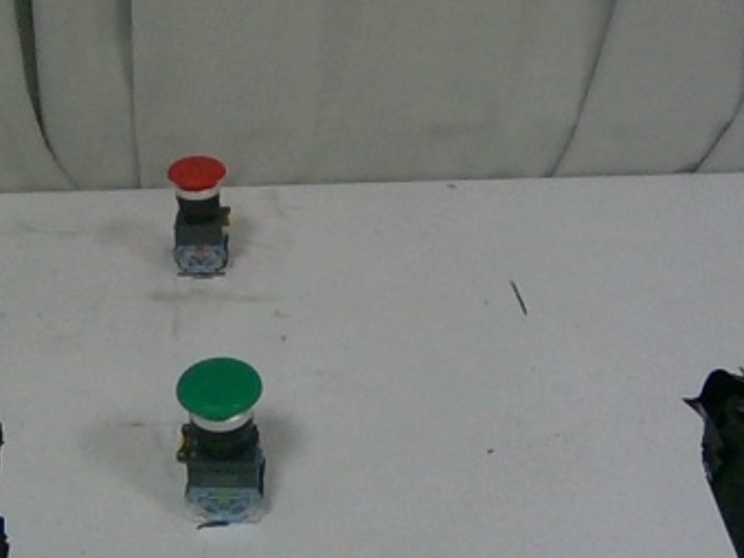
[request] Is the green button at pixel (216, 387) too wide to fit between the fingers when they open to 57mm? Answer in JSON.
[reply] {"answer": false}
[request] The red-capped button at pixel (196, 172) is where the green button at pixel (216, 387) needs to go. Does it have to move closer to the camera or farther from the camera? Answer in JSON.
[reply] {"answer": "farther"}
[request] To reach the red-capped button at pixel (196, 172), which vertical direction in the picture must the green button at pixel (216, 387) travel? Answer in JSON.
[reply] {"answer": "up"}
